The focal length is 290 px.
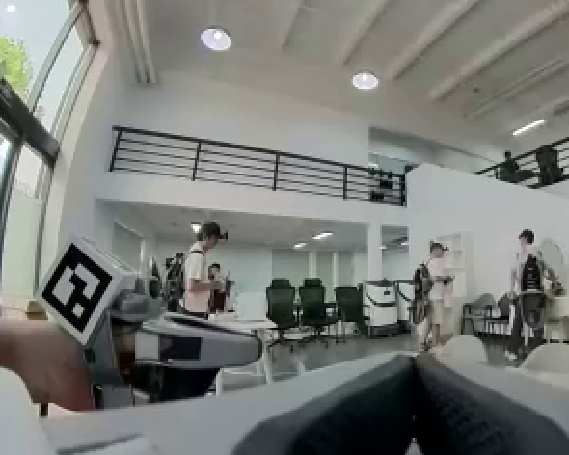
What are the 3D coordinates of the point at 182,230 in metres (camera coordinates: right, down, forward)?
(-2.399, 0.074, 7.279)

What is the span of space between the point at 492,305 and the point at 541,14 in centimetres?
602.8

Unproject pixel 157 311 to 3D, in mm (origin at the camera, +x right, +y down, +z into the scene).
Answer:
(-128, 80, 301)

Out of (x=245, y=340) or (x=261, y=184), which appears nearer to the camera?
(x=245, y=340)

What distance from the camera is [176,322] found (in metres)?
0.29

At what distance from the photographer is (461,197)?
4.58 m

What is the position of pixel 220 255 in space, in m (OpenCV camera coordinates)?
(-1.580, 0.682, 7.685)

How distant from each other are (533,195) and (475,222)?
119.9cm

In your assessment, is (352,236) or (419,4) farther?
(352,236)

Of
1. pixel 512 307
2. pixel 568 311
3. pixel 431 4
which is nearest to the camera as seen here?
pixel 568 311

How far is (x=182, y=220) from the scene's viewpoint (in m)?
6.57

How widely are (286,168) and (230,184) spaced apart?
1.17 metres

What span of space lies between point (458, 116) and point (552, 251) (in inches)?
229.84

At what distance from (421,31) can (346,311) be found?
6.21 metres

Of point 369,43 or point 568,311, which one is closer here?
point 568,311

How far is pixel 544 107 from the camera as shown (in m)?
5.48

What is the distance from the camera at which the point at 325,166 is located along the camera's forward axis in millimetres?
6310

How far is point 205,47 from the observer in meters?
6.21

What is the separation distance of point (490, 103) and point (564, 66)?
2.29 m

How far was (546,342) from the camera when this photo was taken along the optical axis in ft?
8.61

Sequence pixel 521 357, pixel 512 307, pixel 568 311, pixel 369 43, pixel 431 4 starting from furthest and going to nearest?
pixel 369 43, pixel 431 4, pixel 512 307, pixel 521 357, pixel 568 311

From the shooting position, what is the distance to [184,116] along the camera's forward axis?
6.11m

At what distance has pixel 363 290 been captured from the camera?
5549 mm
